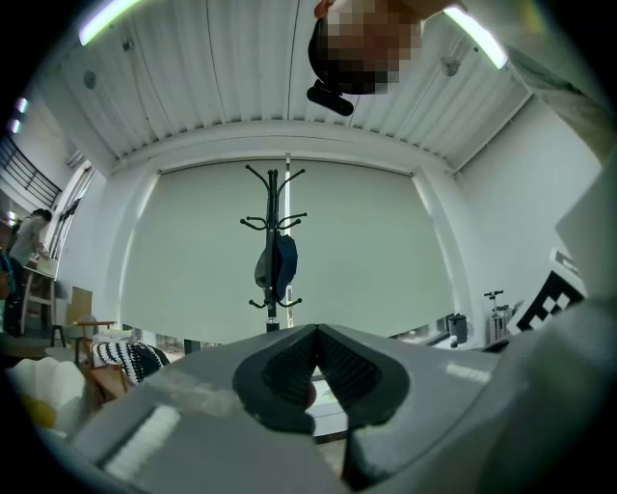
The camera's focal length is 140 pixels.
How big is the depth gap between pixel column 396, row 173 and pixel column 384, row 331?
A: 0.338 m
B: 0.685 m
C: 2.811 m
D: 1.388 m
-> B
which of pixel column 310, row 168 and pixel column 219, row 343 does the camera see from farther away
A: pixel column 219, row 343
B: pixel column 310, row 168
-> B
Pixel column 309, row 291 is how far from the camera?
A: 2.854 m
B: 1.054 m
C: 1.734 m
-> B
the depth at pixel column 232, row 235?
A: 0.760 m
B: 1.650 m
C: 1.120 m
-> C
